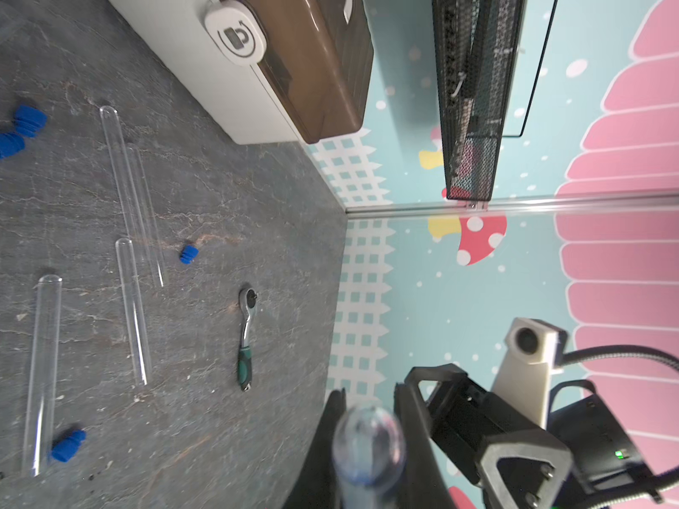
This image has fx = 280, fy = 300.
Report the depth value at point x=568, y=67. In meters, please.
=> 0.46
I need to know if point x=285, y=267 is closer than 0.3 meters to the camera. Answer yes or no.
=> no
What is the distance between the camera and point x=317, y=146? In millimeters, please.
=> 735
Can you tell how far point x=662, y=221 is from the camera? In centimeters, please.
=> 66
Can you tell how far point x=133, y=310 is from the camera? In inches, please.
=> 13
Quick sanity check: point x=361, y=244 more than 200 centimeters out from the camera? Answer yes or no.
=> no
